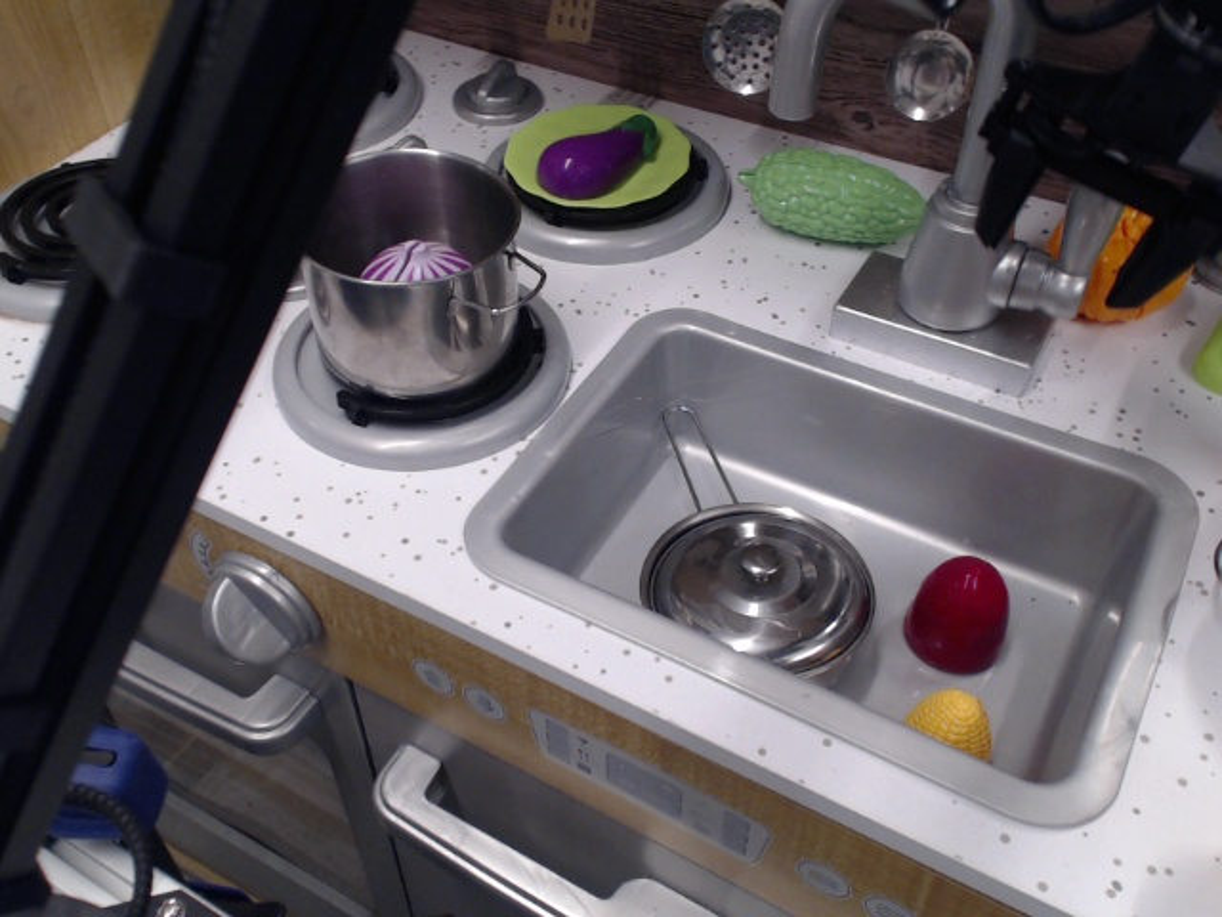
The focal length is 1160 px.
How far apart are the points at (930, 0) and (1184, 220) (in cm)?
29.9
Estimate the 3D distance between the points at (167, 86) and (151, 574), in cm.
7.2
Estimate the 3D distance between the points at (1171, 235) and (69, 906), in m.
0.401
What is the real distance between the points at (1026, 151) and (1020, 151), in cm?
0.2
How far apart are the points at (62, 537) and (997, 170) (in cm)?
36.9
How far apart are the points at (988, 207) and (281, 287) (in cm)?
35.0
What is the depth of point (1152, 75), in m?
0.382
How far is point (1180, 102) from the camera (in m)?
0.383
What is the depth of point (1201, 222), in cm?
40.8
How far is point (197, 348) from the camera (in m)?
0.160
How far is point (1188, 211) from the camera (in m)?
0.415
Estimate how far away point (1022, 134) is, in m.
0.422
